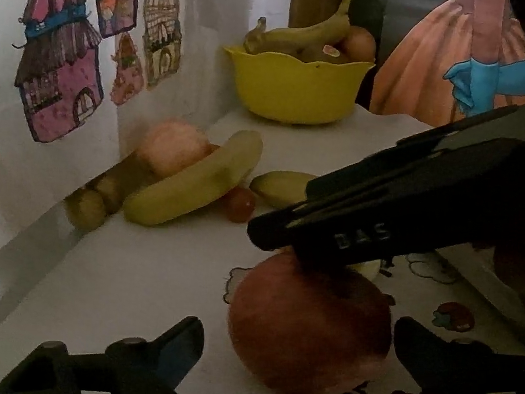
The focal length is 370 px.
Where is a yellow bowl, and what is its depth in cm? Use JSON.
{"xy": [280, 87], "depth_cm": 44.2}
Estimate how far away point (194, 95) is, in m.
0.416
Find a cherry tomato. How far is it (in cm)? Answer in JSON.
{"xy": [238, 203], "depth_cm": 27.8}
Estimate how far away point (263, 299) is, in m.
0.138
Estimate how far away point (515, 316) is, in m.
0.207
